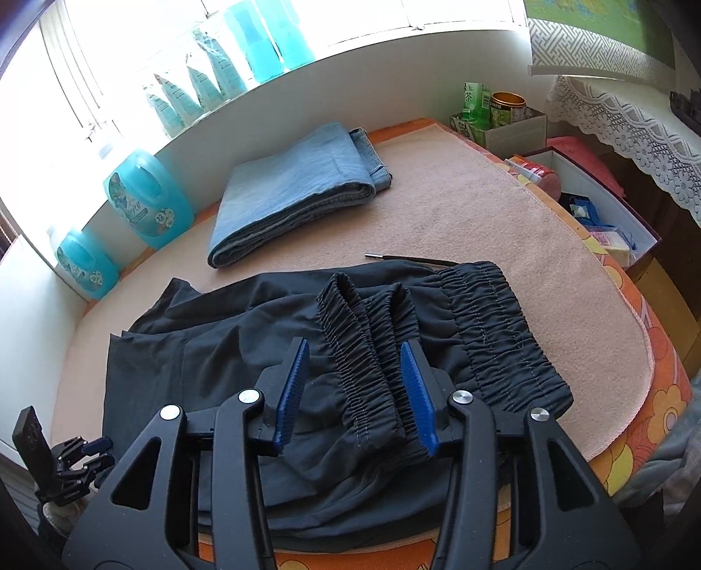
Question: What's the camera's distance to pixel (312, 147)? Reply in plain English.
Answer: 0.411 m.

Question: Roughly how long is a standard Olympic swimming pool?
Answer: 50 metres

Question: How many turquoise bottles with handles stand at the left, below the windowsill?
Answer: Two

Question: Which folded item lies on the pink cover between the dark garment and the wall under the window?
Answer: Folded blue jeans

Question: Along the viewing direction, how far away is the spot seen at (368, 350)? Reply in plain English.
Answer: Its depth is about 0.153 m.

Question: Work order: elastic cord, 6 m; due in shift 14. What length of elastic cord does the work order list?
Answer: The work order lists 6 m of elastic cord.

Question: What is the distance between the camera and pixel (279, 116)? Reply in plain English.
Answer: Its depth is about 0.445 m.

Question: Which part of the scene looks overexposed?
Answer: The window

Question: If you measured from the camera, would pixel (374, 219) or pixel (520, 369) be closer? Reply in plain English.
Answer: Pixel (520, 369) is closer.

